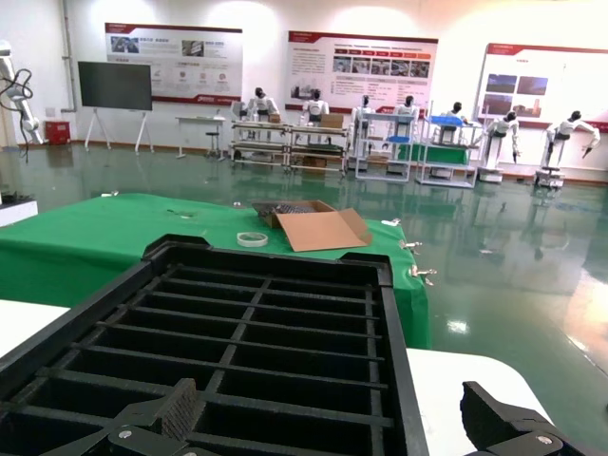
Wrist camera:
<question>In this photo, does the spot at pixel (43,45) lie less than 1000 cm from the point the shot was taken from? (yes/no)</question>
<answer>yes</answer>
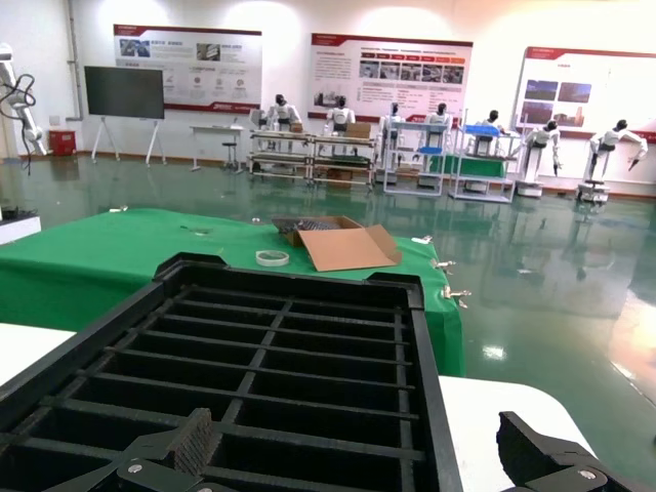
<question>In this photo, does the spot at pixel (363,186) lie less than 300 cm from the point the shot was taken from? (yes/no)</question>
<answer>no</answer>
